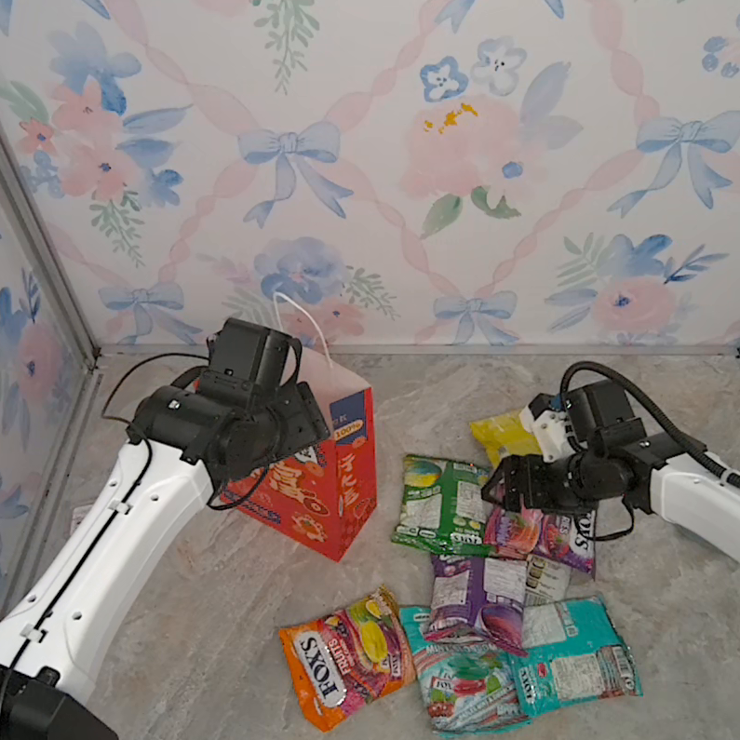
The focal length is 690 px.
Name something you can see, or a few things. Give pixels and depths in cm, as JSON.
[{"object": "teal candy packet back side", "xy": [576, 651], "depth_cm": 86.4}, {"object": "teal Fox's front candy packet", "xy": [466, 685], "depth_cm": 82.9}, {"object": "orange Fox's candy packet", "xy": [338, 663], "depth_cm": 85.2}]
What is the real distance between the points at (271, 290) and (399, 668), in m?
0.650
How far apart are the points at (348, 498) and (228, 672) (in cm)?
26.9
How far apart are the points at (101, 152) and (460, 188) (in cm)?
51.6
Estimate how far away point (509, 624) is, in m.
0.859
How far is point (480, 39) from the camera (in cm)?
87.5
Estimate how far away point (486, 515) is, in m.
0.997
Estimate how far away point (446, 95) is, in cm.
93.0
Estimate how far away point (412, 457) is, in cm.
106.6
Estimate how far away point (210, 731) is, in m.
0.835
